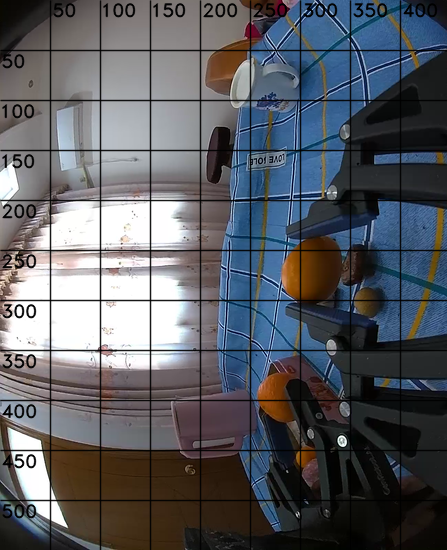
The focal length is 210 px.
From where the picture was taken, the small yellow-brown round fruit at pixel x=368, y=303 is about 16.4 cm away.
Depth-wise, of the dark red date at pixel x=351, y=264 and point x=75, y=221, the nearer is the dark red date at pixel x=351, y=264.
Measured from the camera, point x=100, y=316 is 113.4 cm away.
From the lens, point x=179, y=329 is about 125.5 cm away.
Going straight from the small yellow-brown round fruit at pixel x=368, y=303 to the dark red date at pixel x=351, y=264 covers 3.9 cm.
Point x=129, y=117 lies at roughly 160.9 cm from the camera.
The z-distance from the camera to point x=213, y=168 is 183.4 cm.
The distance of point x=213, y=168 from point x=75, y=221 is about 149.4 cm.
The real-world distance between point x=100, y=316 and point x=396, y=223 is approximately 145.4 cm.
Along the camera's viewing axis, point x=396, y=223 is 14.5 cm out.
